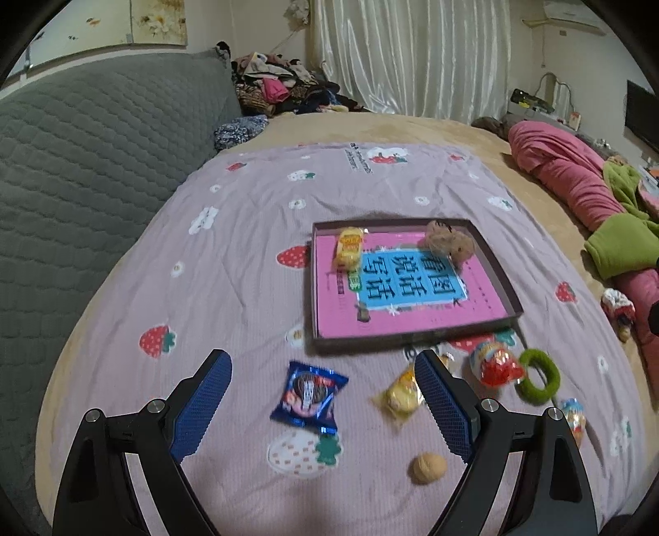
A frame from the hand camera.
the spot at (296, 494) camera distance = 7.3 inches
the strawberry-print sheet at (247, 256) z distance from camera = 16.8 inches
the spot at (129, 158) depth = 19.6 inches
the shallow tray at (505, 285) camera depth = 13.1 inches
camera range to the spot at (297, 209) = 20.0 inches
d(the strawberry-print sheet at (247, 256), the shallow tray at (505, 285)) = 17.1 inches
